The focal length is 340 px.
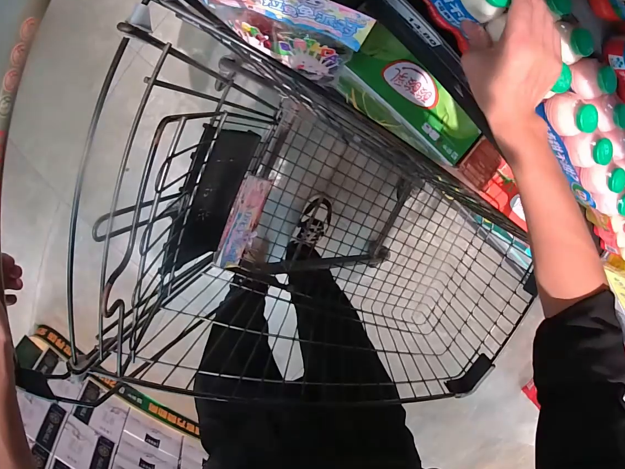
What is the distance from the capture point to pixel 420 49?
1.145ft

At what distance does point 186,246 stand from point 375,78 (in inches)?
16.64

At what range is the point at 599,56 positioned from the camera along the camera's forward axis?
0.25 meters

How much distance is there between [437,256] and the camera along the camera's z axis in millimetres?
722

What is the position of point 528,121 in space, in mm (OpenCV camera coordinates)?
(187, -101, 244)

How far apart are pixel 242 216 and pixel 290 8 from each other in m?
0.39

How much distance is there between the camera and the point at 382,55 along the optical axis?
53.2 centimetres

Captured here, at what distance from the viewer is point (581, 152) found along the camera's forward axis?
11.36 inches

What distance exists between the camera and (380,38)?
0.52 meters

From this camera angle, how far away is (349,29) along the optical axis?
292 mm

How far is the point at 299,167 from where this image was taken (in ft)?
2.21

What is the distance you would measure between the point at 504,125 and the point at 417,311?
57.7cm

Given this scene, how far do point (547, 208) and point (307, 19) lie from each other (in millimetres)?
297

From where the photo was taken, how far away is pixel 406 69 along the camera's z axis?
54.3 cm

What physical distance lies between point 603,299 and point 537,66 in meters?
0.21

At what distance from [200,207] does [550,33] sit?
476mm

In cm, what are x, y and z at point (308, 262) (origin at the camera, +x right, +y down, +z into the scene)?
(-0.9, 6.0, 74.4)

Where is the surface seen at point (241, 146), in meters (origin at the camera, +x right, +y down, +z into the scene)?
(-0.115, -0.133, 0.511)
